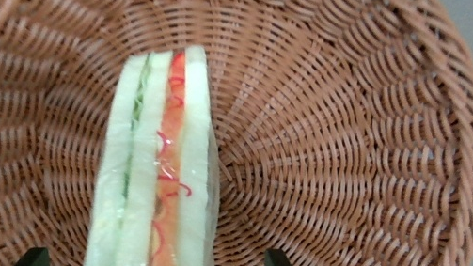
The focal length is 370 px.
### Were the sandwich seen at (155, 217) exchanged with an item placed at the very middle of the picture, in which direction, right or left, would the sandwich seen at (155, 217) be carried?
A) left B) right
B

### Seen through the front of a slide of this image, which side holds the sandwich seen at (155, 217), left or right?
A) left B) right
A

